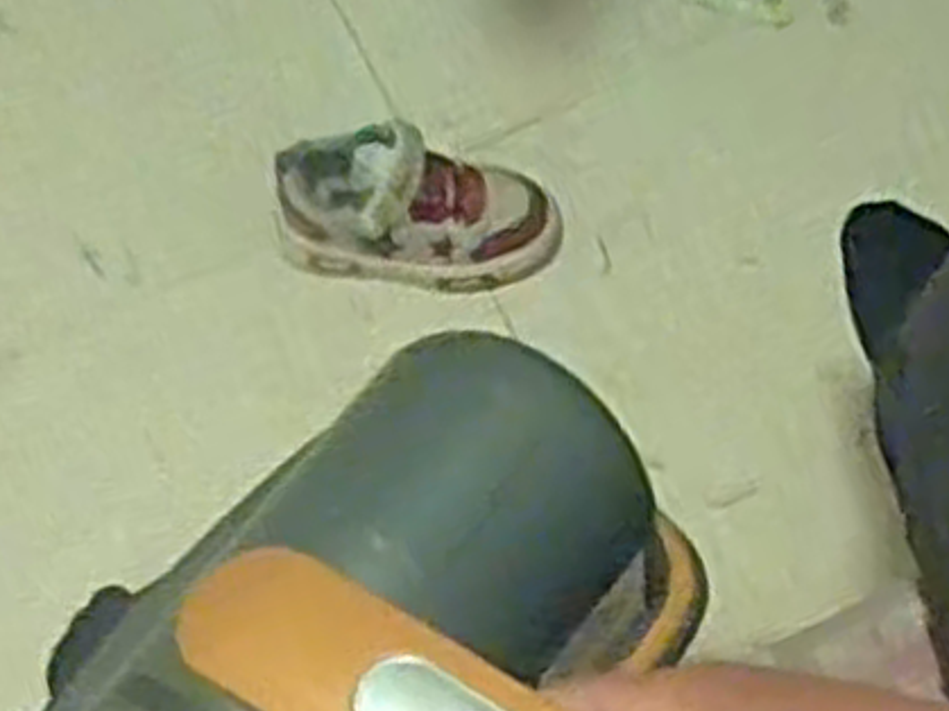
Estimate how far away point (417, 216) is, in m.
1.121
